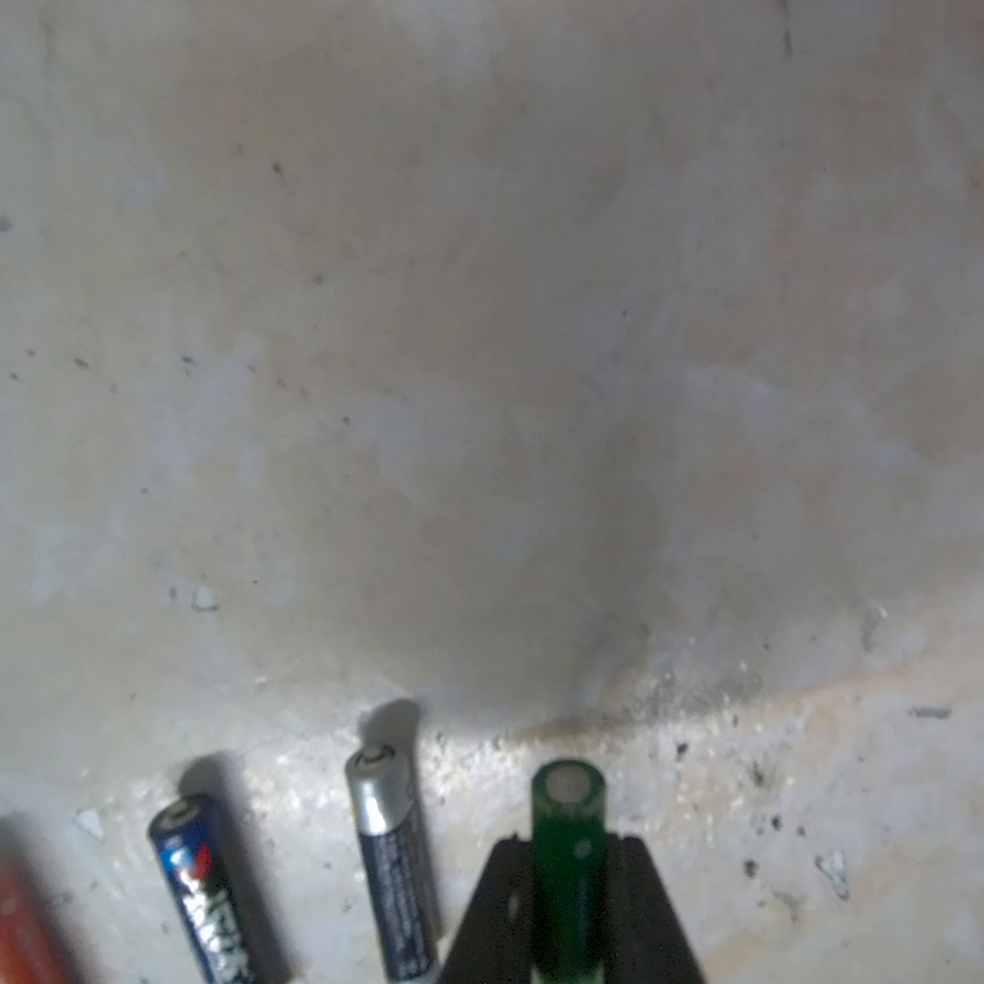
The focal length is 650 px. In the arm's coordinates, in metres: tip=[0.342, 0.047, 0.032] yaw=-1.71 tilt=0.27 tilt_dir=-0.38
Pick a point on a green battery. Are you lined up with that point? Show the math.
Green battery: at (564, 800)
Going straight down, the gripper lands at: (571, 884)
Offset right in the image ≈ -0.002 m
Offset up in the image ≈ 0.019 m
Image right, in the arm's axes = (cos(yaw), sin(yaw)) = (cos(-1.71), sin(-1.71)) = (-0.139, -0.990)
Image up, in the arm's axes = (-sin(yaw), cos(yaw)) = (0.990, -0.139)
Move = offset right × image right + offset up × image up = -0.002 × (-0.139, -0.990) + 0.019 × (0.990, -0.139) = (0.019, -0.001) m
Target = tip + move = (0.342, 0.047) + (0.019, -0.001) = (0.361, 0.046) m
Distance to move = √(0.019² + (-0.001)²) = 0.019 m
Lined up (within 0.02 m)? 0.019 < 0.02, so yes
